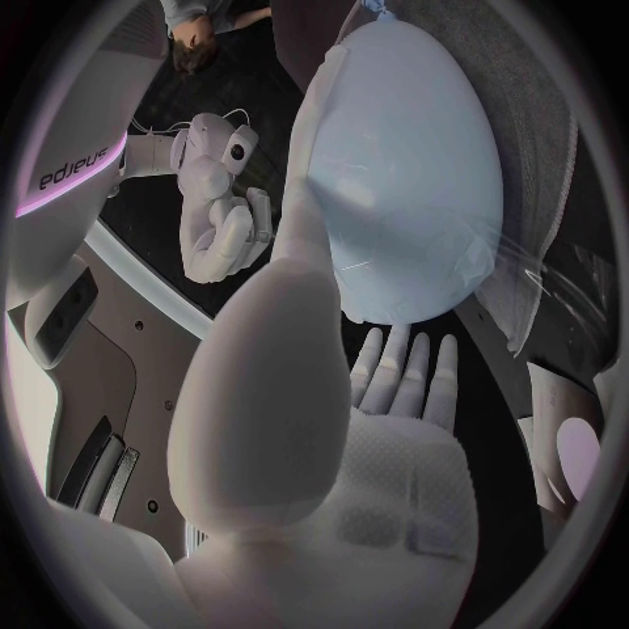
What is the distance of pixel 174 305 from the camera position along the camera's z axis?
1.323m

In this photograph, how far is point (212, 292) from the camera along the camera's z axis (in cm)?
143.4

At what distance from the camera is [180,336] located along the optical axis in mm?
1284

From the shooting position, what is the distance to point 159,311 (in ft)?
3.869

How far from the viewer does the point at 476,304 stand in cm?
20.8

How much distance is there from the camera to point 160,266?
1211mm

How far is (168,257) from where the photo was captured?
3.830 feet

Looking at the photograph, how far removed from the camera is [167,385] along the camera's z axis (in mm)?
1035

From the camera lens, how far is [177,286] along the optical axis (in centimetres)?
136.2
